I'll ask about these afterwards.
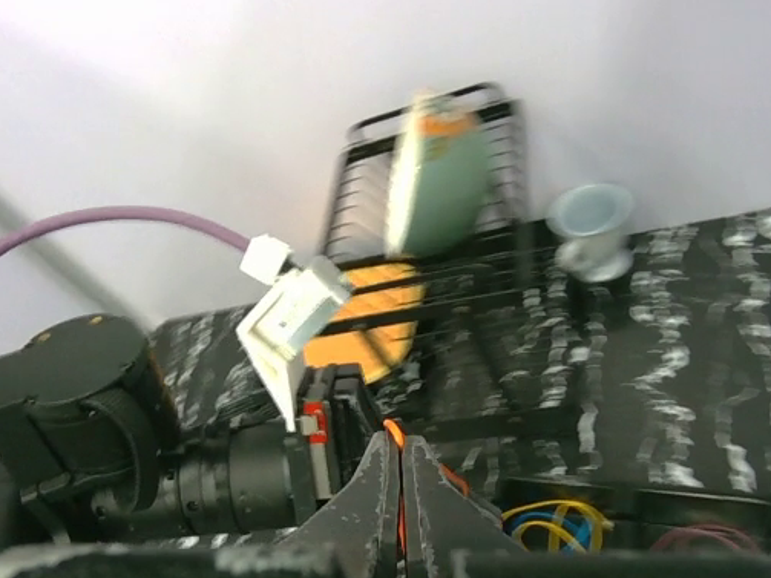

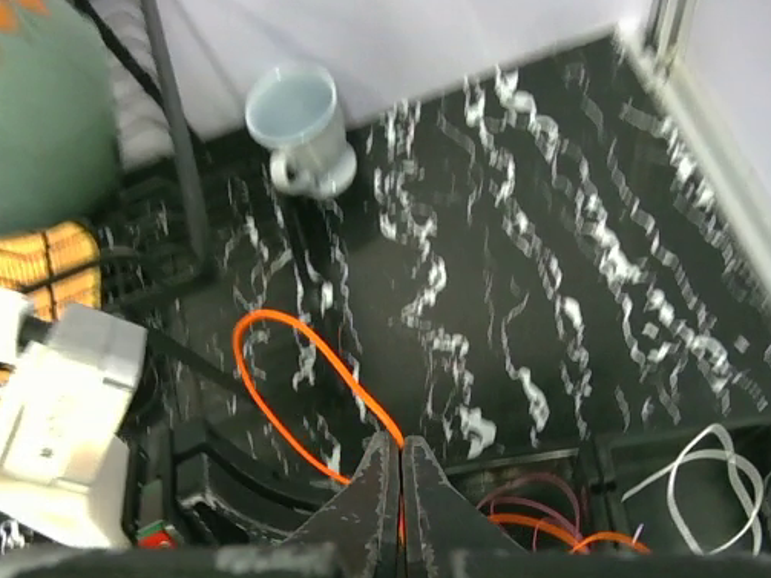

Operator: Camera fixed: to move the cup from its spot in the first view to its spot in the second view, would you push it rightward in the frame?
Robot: No.
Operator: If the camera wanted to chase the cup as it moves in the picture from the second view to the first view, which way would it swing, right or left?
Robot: Right.
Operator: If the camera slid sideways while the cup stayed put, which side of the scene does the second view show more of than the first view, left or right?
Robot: Right.
